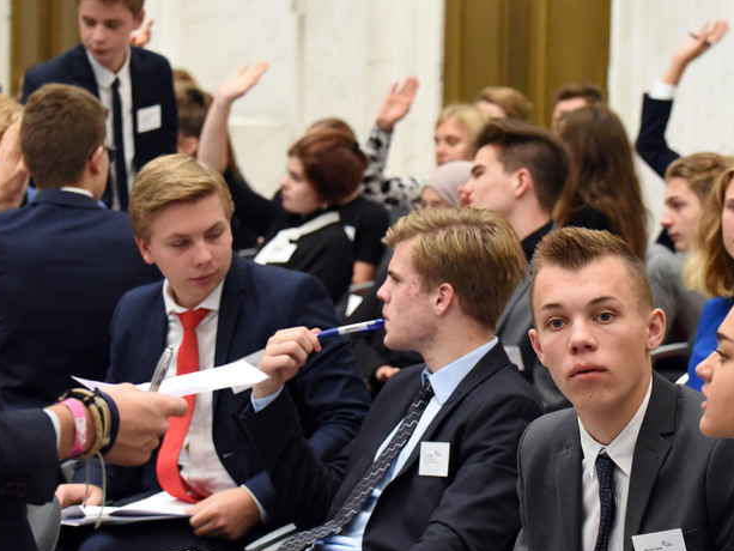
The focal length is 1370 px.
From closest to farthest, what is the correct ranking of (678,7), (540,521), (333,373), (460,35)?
(540,521) → (333,373) → (678,7) → (460,35)

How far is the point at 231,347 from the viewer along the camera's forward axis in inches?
143

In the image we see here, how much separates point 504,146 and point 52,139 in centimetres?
148

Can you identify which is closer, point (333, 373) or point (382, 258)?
point (333, 373)

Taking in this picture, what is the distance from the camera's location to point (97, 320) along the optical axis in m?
4.00

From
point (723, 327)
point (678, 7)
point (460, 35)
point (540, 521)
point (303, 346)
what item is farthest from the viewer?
point (460, 35)

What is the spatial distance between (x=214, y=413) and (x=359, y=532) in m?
0.60

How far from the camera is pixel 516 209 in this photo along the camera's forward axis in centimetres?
459

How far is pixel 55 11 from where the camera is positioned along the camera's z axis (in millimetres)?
10147

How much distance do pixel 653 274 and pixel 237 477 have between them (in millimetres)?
1892

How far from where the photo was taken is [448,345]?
3263 millimetres

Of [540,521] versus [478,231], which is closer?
[540,521]

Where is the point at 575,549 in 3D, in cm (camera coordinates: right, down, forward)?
(39, 51, 254)

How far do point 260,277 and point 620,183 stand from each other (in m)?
1.86

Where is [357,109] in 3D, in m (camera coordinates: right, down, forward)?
(-0.06, -1.11, 9.21)

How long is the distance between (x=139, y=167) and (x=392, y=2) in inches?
153

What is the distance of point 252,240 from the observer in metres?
6.52

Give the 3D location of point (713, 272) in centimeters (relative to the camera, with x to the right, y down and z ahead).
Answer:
(105, -1, 408)

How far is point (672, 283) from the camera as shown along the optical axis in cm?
476

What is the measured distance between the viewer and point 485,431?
3069 mm

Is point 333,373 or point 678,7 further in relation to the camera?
point 678,7

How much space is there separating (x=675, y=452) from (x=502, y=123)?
2334 mm

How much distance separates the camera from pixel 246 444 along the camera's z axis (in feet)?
11.8
